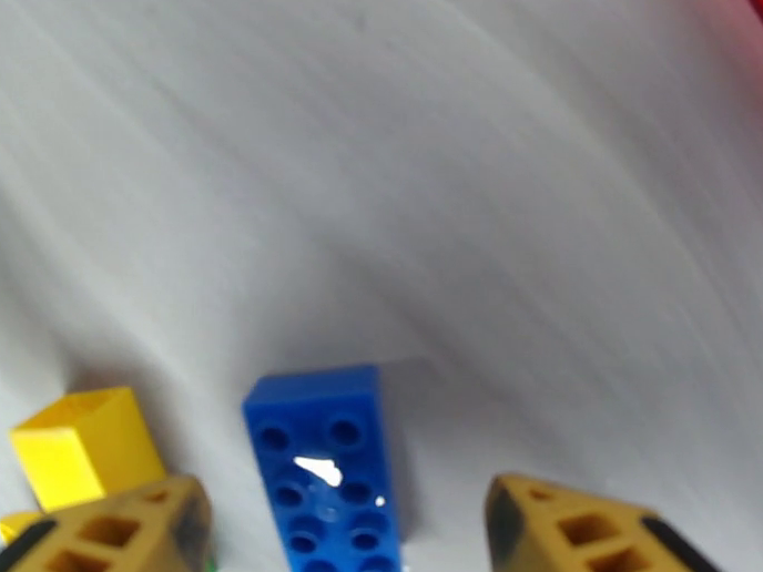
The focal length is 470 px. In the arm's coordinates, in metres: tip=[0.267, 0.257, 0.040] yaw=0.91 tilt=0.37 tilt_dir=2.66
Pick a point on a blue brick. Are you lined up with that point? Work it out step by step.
Blue brick: at (338, 527)
Spot straight below the gripper: (365, 474)
Gap right in the image ≈ -0.006 m
Gap up in the image ≈ -0.018 m
Image right, in the arm's axes = (cos(yaw), sin(yaw)) = (cos(0.91), sin(0.91)) = (0.614, 0.790)
Image up, in the arm's axes = (-sin(yaw), cos(yaw)) = (-0.790, 0.614)
Move = gap right * image right + gap up * image up = -0.006 * (0.614, 0.790) + (-0.018) * (-0.790, 0.614) = (0.011, -0.016) m
Goal = tip + move = (0.267, 0.257) + (0.011, -0.016) = (0.278, 0.241) m
Distance to move = sqrt(0.011^2 + (-0.016)^2) = 0.019 m
Lined up (within 0.02 m)? 0.019 < 0.02, so yes
